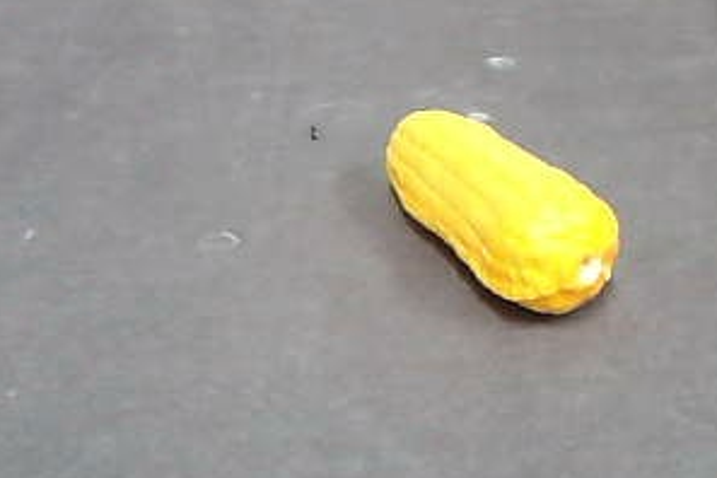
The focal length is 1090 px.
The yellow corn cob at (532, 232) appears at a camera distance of 35 centimetres.
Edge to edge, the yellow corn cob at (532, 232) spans 5 centimetres.
